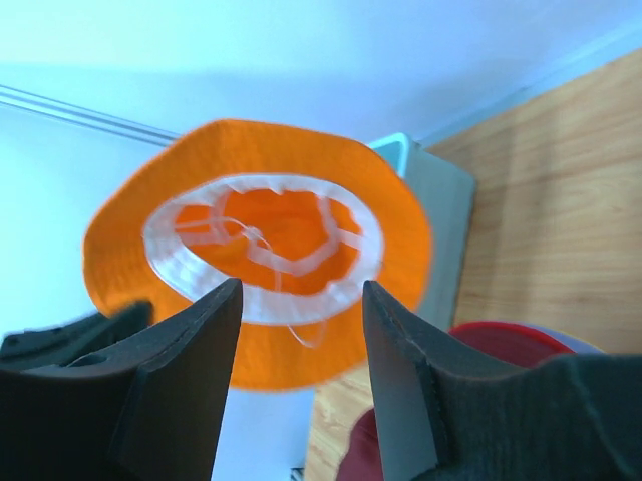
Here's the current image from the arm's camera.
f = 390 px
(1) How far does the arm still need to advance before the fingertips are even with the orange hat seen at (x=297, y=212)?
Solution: 13.8 cm.
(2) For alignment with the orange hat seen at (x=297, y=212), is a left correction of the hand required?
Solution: Yes.
